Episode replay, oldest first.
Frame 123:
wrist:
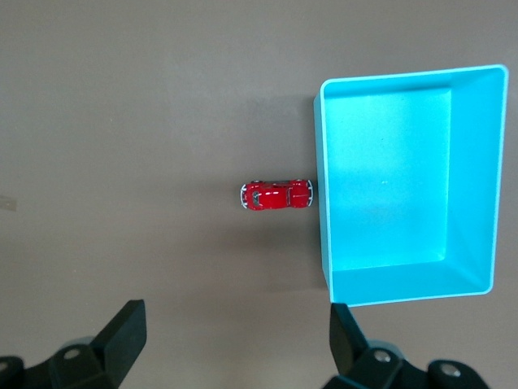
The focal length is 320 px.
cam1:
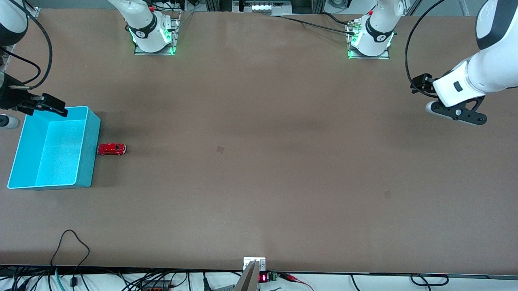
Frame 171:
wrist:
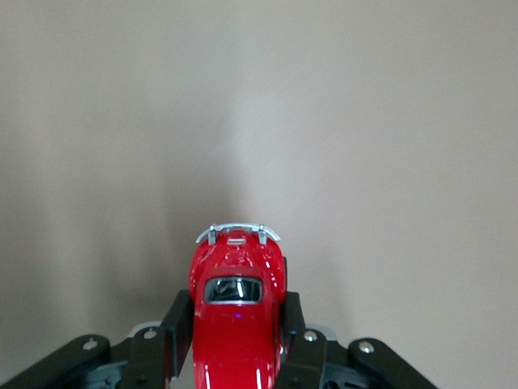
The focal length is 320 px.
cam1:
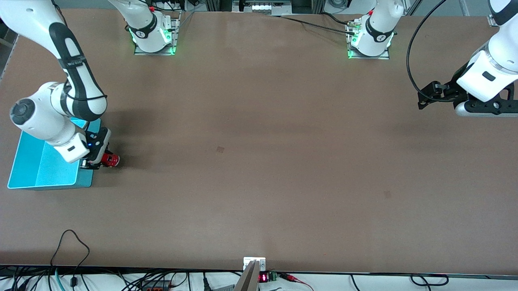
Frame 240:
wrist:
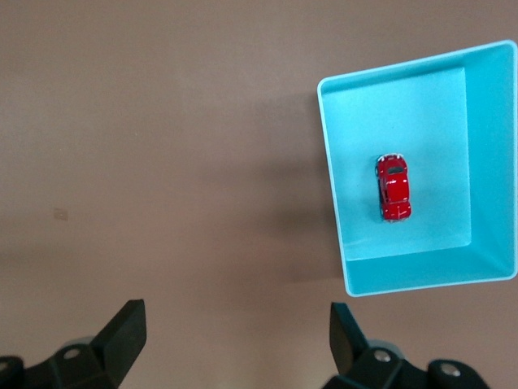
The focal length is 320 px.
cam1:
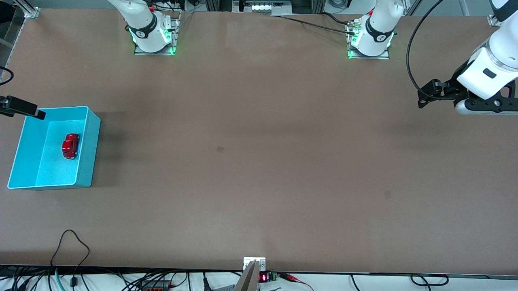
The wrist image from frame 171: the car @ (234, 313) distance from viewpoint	125 mm.
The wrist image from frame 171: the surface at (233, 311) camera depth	125 mm.
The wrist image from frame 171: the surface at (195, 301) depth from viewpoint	131 mm.
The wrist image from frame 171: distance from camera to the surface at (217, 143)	237 mm.
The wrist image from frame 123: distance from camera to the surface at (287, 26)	478 mm.
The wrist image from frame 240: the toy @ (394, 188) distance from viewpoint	492 mm.
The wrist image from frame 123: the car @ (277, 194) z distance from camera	487 mm.
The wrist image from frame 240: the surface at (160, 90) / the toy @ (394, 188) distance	418 mm.
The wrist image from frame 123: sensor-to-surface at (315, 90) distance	497 mm.
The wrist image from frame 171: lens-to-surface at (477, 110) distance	258 mm.
